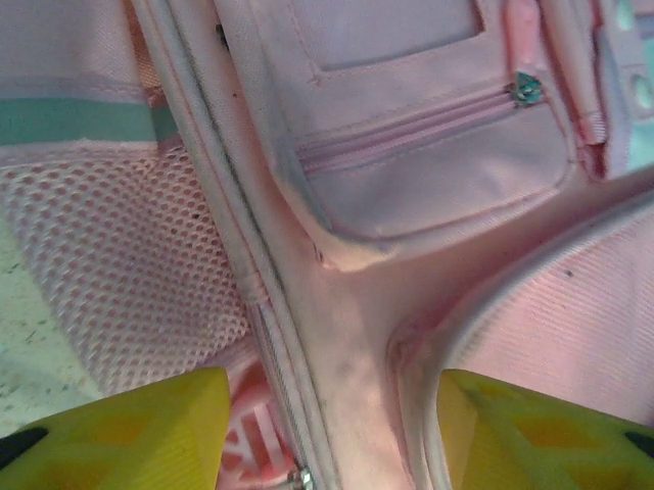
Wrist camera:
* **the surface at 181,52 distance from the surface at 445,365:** 0.116 m
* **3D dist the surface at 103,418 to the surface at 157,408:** 0.009 m
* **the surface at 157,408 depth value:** 0.070 m
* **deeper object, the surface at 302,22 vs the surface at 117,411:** The surface at 302,22
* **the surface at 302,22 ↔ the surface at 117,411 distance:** 0.113 m
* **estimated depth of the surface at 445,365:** 0.117 m
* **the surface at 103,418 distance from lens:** 0.069 m
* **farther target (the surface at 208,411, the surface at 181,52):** The surface at 181,52
